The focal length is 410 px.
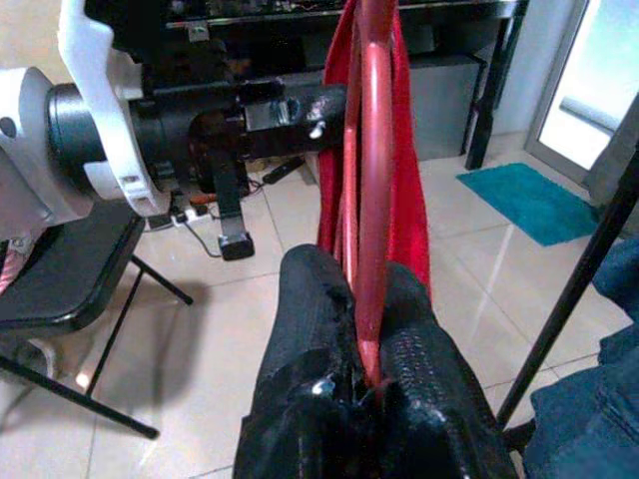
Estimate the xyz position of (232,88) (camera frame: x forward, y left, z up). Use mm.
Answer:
(153, 34, 56)

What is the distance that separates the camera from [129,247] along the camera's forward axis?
852mm

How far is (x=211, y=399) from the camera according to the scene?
3.044ft

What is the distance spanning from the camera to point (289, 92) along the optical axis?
157mm

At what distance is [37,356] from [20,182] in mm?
1044

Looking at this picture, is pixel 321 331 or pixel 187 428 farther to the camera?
pixel 187 428

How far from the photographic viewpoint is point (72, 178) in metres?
0.160

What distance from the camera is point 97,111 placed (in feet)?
0.435

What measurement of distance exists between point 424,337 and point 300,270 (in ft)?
0.085

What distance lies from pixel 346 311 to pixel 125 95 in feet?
0.388

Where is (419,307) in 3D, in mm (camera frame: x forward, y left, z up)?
(71, -17, -13)

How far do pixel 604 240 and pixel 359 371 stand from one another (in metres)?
0.550

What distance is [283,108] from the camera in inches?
6.11

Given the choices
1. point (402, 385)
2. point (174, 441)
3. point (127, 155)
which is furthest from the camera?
point (174, 441)

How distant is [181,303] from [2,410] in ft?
1.494

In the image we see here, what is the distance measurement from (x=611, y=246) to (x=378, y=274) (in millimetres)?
601

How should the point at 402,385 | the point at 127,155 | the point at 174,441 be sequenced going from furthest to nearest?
the point at 174,441 > the point at 127,155 > the point at 402,385

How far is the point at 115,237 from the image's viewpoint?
0.847 metres

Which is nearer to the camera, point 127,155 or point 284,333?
point 284,333

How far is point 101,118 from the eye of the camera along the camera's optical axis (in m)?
0.134

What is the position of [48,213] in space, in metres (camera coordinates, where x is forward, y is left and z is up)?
(0.162, 0.110, 0.009)

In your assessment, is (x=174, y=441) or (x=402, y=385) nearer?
(x=402, y=385)

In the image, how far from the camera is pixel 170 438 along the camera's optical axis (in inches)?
34.70
